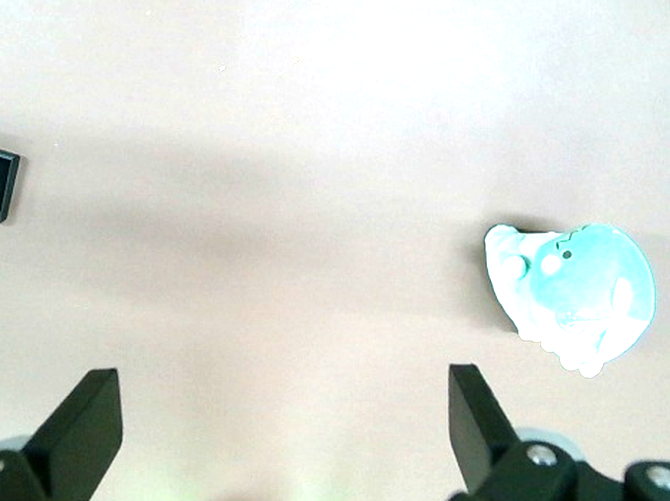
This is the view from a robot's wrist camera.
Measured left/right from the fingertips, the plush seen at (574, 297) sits two hundred thirty millimetres to the right.
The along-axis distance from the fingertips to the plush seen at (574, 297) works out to three hundred two millimetres.
